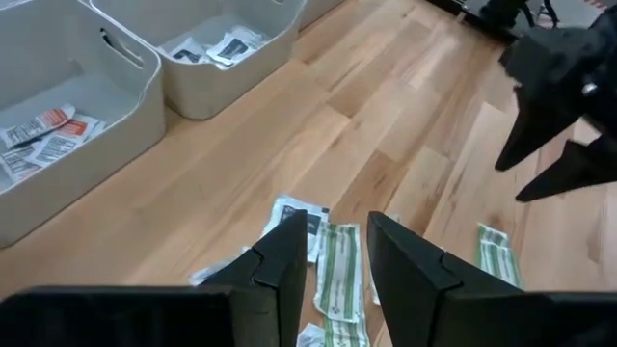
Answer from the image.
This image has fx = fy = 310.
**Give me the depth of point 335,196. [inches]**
12.3in

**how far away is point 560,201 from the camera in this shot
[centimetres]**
36.8cm

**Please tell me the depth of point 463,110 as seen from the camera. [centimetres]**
42.8cm

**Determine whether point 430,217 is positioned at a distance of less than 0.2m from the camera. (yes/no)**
no

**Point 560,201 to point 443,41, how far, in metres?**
0.304m

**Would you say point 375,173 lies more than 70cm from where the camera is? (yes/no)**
no

